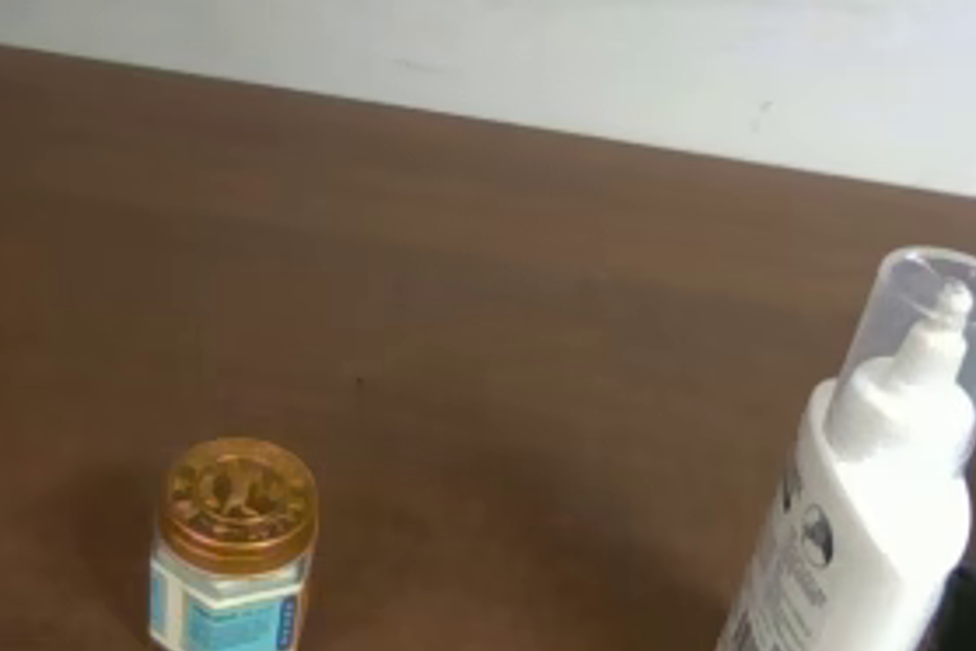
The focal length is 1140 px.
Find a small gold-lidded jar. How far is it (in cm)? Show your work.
Pixel: (239, 512)
Edge pixels: (154, 547), (310, 569)
Span in the image = sqrt((310 - 154)^2 + (569 - 547)^2) = 158 px
Actual span ≈ 3.8 cm
Distance from the camera = focal length * actual span / span in the image = 1140 * 3.8 / 158 = 27.4 cm
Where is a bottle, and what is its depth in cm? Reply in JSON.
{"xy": [862, 544], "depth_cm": 23.1}
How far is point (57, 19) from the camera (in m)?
0.65
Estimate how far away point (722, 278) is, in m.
0.51
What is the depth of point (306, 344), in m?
0.43
